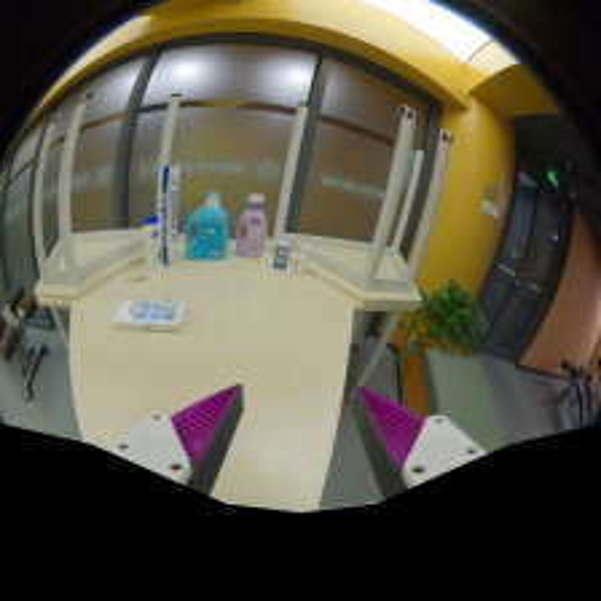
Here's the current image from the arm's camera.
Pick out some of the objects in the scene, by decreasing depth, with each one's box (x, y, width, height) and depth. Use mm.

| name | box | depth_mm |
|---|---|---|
| green potted plant | [408, 279, 72, 81] | 1156 |
| purple detergent bottle | [236, 193, 32, 65] | 924 |
| small white bottle | [295, 244, 14, 32] | 915 |
| blue detergent bottle | [185, 190, 43, 70] | 838 |
| small white bottle | [145, 217, 19, 54] | 718 |
| blue toothpaste box | [158, 166, 22, 100] | 642 |

